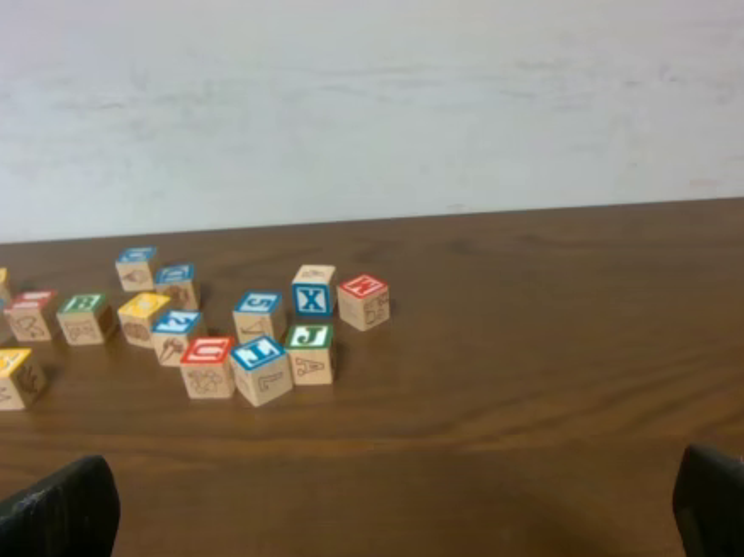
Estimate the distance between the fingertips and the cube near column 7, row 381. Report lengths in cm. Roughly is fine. roughly 36cm
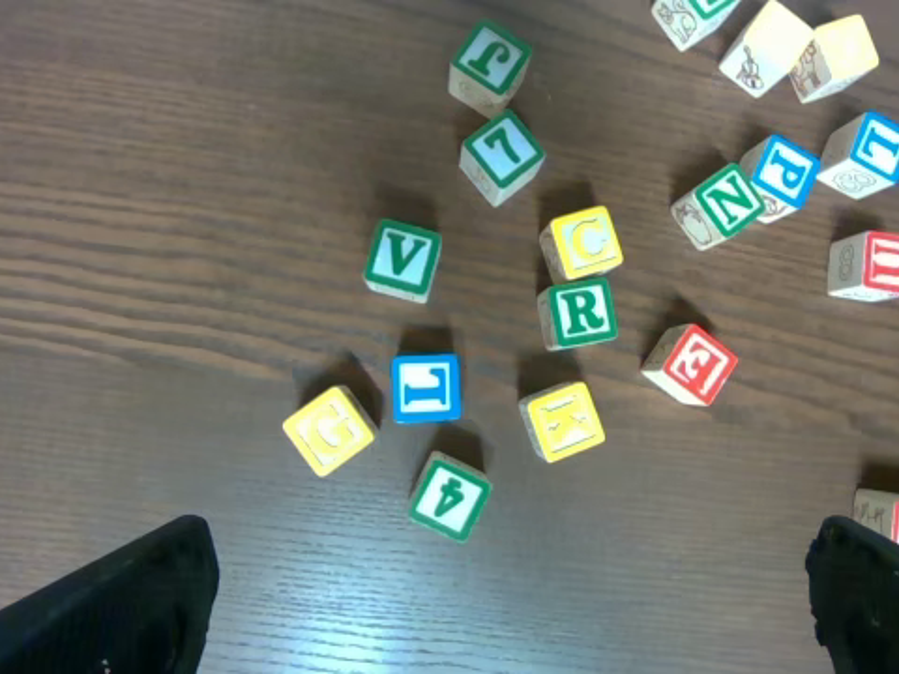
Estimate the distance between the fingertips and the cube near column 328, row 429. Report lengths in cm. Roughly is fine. roughly 19cm
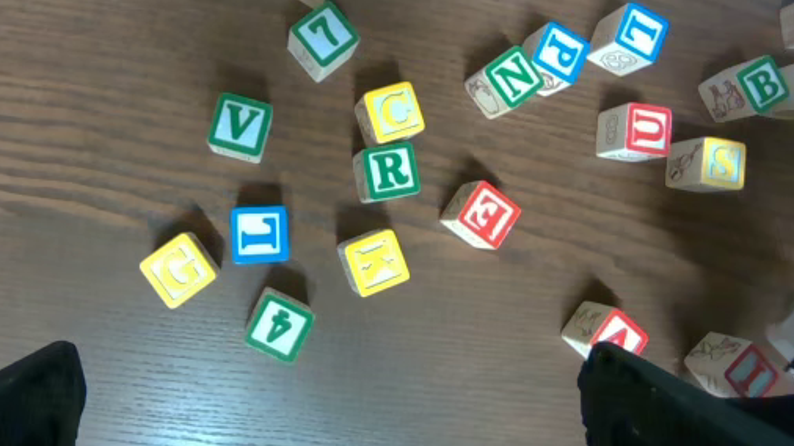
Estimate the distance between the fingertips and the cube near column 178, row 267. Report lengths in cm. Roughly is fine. roughly 19cm
